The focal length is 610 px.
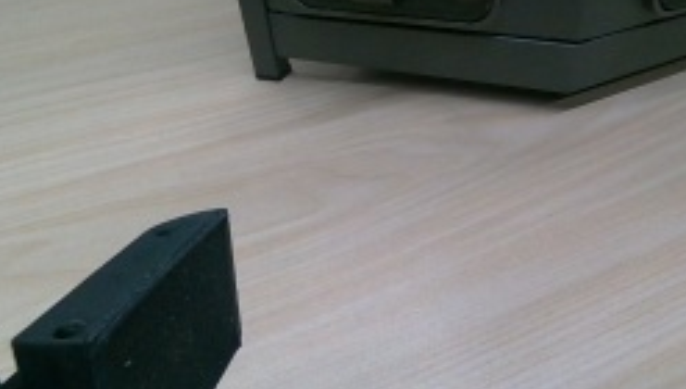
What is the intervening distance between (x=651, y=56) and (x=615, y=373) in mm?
149

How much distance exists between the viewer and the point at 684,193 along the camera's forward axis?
190 mm

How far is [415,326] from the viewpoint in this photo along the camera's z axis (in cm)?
16.1

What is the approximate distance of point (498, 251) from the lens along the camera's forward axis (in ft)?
0.589

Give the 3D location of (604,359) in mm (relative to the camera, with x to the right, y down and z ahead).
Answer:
(66, 42, 143)

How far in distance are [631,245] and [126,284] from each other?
151 millimetres

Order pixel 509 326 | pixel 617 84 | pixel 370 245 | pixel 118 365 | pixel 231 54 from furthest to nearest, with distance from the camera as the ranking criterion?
pixel 231 54 > pixel 617 84 > pixel 370 245 > pixel 509 326 > pixel 118 365

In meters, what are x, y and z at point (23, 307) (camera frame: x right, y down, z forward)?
(-0.090, 0.032, 0.186)

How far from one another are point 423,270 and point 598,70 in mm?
113

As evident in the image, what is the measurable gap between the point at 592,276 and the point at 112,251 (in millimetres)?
148

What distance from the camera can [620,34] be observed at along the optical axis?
0.714 feet

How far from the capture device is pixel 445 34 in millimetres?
233

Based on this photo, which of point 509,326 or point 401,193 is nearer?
point 509,326

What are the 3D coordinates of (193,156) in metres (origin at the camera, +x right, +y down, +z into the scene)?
(-0.056, -0.014, 0.242)

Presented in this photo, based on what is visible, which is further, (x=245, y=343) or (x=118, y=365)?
(x=245, y=343)

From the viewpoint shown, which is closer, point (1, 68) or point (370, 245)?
point (370, 245)

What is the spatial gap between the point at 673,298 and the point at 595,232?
0.033m

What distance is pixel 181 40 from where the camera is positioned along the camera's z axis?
0.337 meters

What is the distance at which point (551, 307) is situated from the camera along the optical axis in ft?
0.523

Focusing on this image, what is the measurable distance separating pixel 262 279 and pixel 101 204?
7.5 cm

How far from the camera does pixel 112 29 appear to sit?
0.361 metres

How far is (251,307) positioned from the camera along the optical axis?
0.574 feet

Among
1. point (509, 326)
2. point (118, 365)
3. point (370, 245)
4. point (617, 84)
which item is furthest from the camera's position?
point (617, 84)
